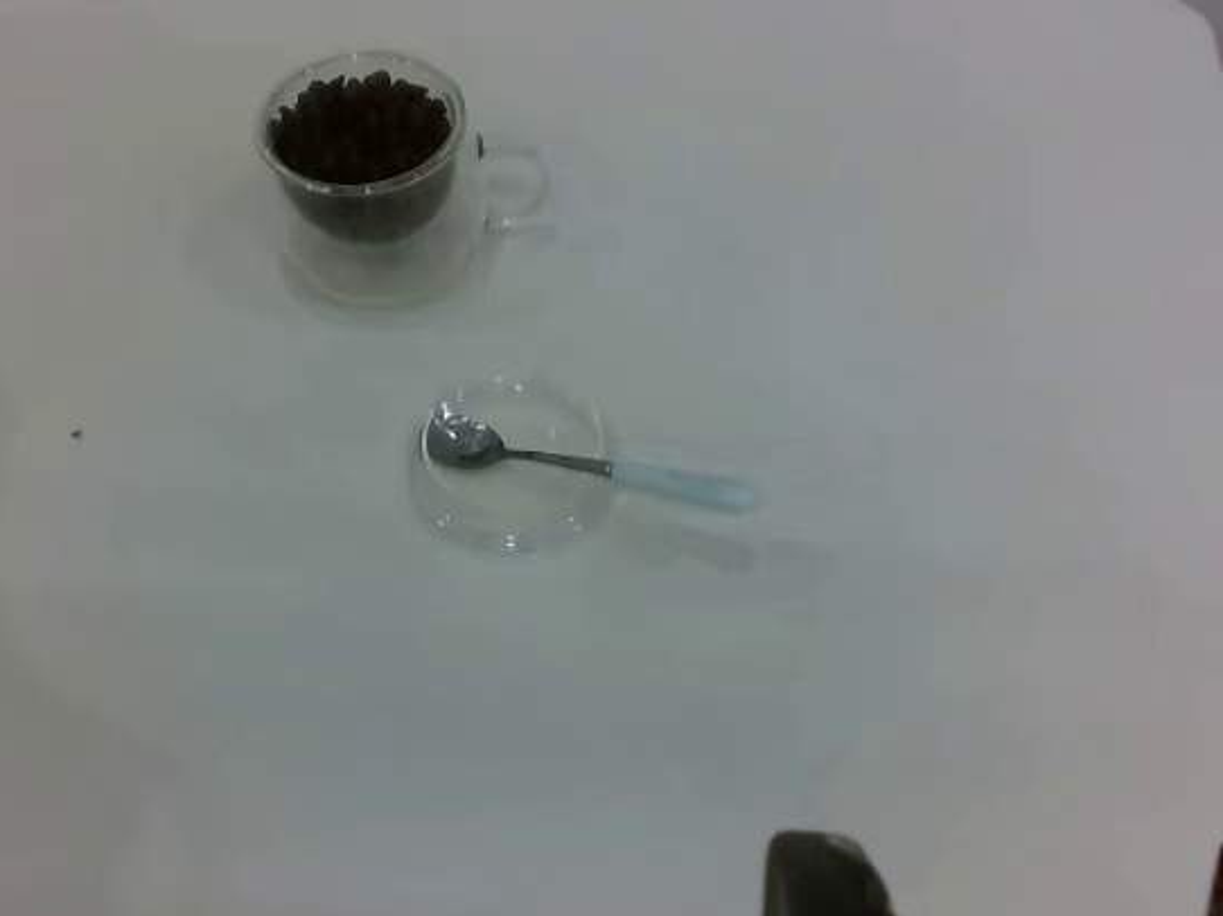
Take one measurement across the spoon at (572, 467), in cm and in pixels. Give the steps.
True size ~ 13.5 cm
Endpoints: (428, 434), (749, 509)
Apparent size = sqrt((749 - 428)**2 + (509 - 434)**2) = 330 px
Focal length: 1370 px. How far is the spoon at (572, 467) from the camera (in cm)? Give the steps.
Depth = focal length * true size / apparent size = 1370 * 13.5 / 330 = 56.0 cm
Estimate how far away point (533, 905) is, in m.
0.47
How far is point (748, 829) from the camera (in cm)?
48.3
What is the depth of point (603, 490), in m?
0.56
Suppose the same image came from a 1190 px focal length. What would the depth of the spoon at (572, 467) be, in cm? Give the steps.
Depth = focal length * true size / apparent size = 1190 * 13.5 / 330 = 48.7 cm
